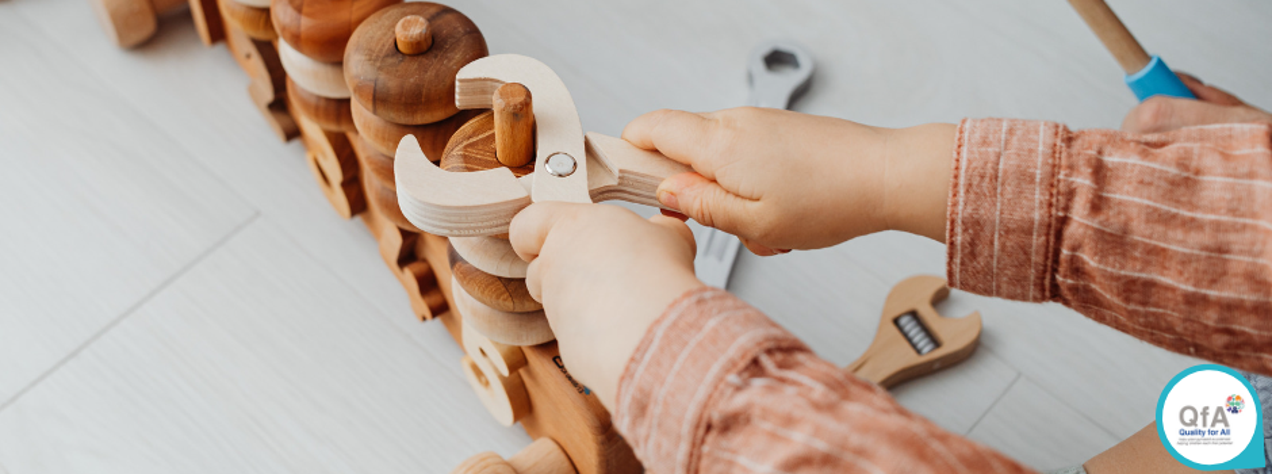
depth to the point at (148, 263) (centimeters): 45.1
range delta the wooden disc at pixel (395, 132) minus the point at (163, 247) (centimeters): -10.2
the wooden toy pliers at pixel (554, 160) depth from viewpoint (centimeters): 31.2
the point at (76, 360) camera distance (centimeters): 42.8
